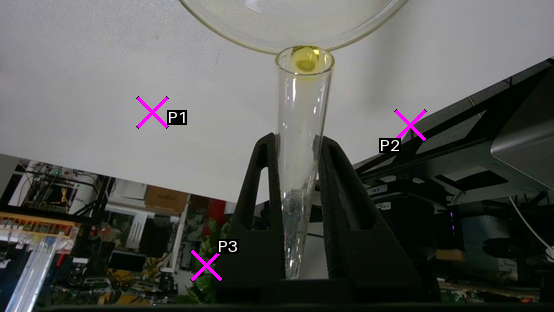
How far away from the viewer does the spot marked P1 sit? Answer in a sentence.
The camera is separated from the spot marked P1 by 27.4 centimetres.

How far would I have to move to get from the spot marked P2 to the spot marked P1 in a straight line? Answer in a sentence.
The actual distance between the spot marked P2 and the spot marked P1 is close to 24.2 centimetres.

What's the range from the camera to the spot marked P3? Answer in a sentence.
Measured from the camera, the spot marked P3 is 229.2 centimetres away.

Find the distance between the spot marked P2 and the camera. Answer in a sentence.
In this image, the depth of the spot marked P2 is roughly 24.4 centimetres.

